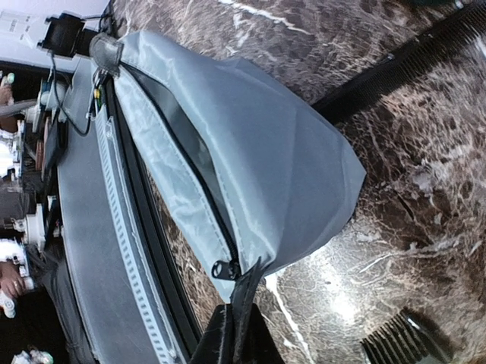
To tow the zip slider at pixel (225, 268) over to the long black comb at pixel (425, 53), which way should the robot drag it, left or right?
right
After img = np.flipud(img), which side of the zip slider at pixel (225, 268) is the long black comb at pixel (425, 53) on, right or left?
right
